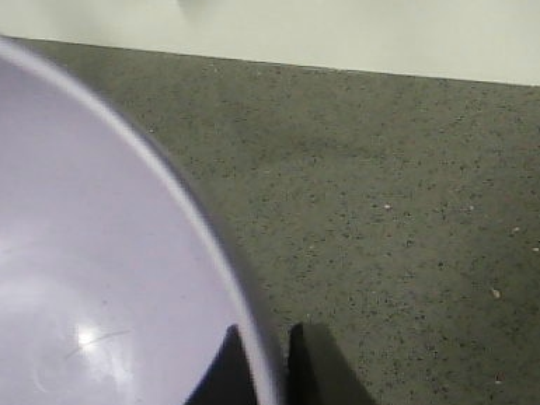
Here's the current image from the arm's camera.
the spot at pixel (272, 370) depth (from camera): 9.6 cm
the spot at pixel (469, 3) camera depth: 49.9 cm
range offset the spot at pixel (331, 11) behind the spot at pixel (356, 289): 10.4 cm
the spot at pixel (509, 112) z distance from camera: 51.8 cm
Euclidean distance the spot at pixel (481, 189) to the spot at pixel (356, 289): 11.4 cm
depth reading for the spot at pixel (279, 259): 48.8 cm
the spot at pixel (481, 189) depth (from camera): 48.0 cm
